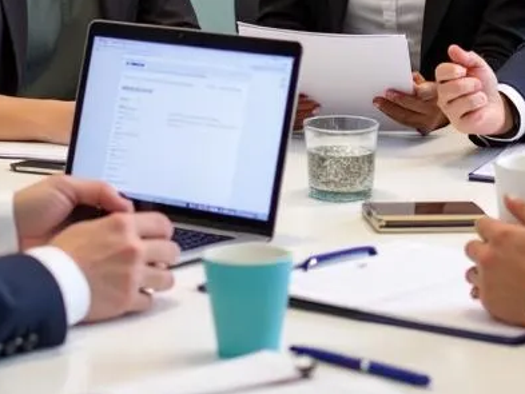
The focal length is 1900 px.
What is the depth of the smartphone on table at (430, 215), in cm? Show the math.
Edges: (363, 218), (484, 215)
Actual size: about 14.3 cm
Size in the image = sqrt((484 - 363)^2 + (218 - 215)^2) = 121 px
Depth = focal length * actual size / size in the image = 1900 * 14.3 / 121 = 224.5 cm
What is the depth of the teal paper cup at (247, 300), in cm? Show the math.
Edges: (248, 242), (248, 355)
Actual size: about 10.4 cm
Size in the image = 355 - 242 = 113 px
Depth = focal length * actual size / size in the image = 1900 * 10.4 / 113 = 174.9 cm
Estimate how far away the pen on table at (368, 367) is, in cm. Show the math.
Edges: (289, 348), (431, 383)
Actual size: about 13.2 cm
Size in the image = sqrt((431 - 289)^2 + (383 - 348)^2) = 146 px
Depth = focal length * actual size / size in the image = 1900 * 13.2 / 146 = 171.8 cm
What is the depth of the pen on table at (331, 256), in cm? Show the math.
Edges: (294, 265), (375, 247)
Actual size: about 9.2 cm
Size in the image = sqrt((375 - 294)^2 + (265 - 247)^2) = 83 px
Depth = focal length * actual size / size in the image = 1900 * 9.2 / 83 = 210.6 cm
